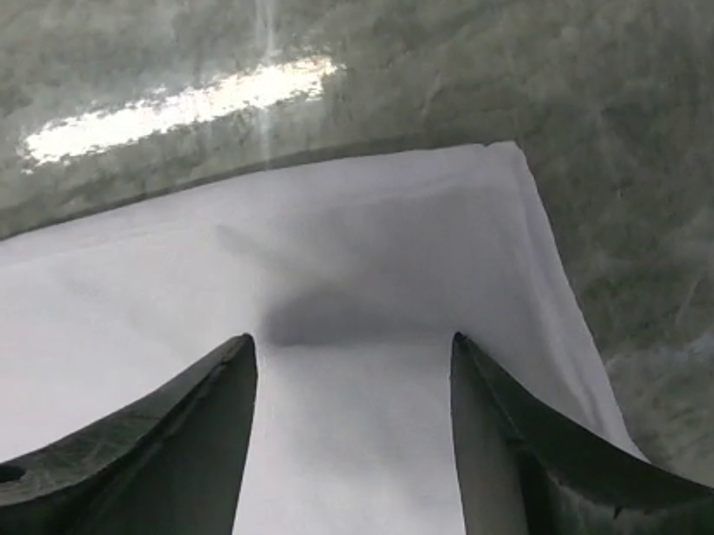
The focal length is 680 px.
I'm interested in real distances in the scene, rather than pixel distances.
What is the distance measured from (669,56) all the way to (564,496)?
0.09 m

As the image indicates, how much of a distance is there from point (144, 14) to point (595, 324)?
0.369ft

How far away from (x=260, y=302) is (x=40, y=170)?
0.187 feet

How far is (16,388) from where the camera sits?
0.578 ft

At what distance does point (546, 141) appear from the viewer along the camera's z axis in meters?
0.13

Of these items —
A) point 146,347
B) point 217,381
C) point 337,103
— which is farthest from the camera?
point 146,347

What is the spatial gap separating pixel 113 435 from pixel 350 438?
0.08 metres

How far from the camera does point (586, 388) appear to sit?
150mm

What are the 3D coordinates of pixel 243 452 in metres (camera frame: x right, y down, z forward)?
(-0.023, 0.037, 0.138)

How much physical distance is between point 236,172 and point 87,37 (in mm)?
40

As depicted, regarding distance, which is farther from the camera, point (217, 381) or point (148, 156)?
point (148, 156)

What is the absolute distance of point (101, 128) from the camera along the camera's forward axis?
147 millimetres

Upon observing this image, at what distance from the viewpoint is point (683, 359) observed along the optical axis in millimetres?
143

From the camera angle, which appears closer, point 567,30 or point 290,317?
point 567,30

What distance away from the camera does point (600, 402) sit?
0.15 meters

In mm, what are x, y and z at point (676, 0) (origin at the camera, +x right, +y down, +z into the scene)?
(57, -48, 119)

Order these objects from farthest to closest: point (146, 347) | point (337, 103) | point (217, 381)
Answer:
point (146, 347) > point (337, 103) > point (217, 381)

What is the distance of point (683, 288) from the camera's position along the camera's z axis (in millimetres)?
138

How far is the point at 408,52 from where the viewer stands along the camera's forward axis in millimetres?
131

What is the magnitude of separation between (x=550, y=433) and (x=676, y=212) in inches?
2.59

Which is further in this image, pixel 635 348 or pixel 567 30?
pixel 635 348

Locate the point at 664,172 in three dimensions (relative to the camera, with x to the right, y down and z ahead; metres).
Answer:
(0.060, -0.019, 0.130)

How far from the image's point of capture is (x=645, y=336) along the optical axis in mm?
143
